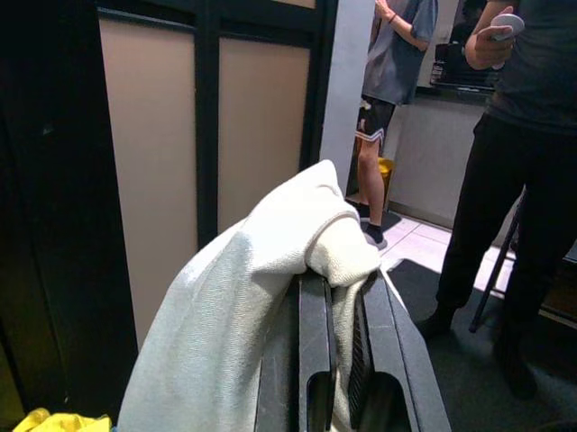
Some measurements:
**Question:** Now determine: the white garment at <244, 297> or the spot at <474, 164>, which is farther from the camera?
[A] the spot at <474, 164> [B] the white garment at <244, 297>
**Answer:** [A] the spot at <474, 164>

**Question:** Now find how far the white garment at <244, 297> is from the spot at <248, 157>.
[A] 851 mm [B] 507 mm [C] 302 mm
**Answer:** [A] 851 mm

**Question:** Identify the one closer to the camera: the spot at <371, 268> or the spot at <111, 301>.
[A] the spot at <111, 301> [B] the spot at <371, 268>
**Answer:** [B] the spot at <371, 268>

